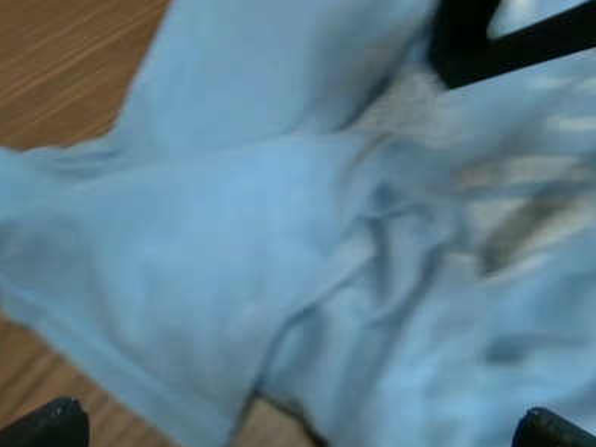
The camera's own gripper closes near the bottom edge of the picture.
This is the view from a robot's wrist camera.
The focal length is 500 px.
By how much, and which way, is the pale blue cloth located at (433, 260) off to the side of the gripper? 5.4 centimetres right
how far forward must the claw go to be level with the pale blue cloth located at (433, 260) Around 11.4 centimetres
